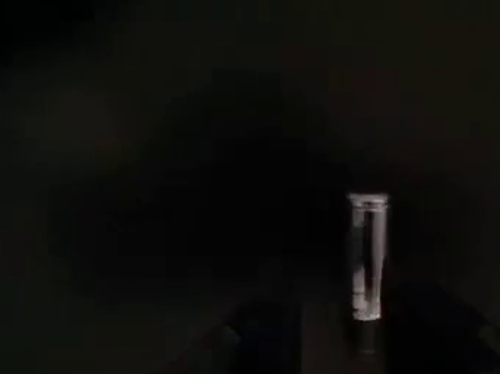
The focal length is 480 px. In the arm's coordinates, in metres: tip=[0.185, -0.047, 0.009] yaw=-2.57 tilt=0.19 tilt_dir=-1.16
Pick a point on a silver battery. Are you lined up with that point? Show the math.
Silver battery: pixel (366, 257)
Spot straight below the gripper: (321, 245)
Offset right in the picture ≈ 0.012 m
Offset up in the picture ≈ -0.003 m
Picture right, in the arm's axes = (cos(yaw), sin(yaw)) = (cos(-2.57), sin(-2.57)) = (-0.841, -0.541)
Picture up, in the arm's axes = (-sin(yaw), cos(yaw)) = (0.541, -0.841)
Move = offset right × picture right + offset up × picture up = 0.012 × (-0.841, -0.541) + (-0.003) × (0.541, -0.841) = (-0.012, -0.004) m
New position = tip + move = (0.185, -0.047) + (-0.012, -0.004) = (0.173, -0.051) m
Distance to move = √((-0.012)² + (-0.004)²) = 0.013 m
Lined up (within 0.02 m)? 0.013 < 0.02, so yes
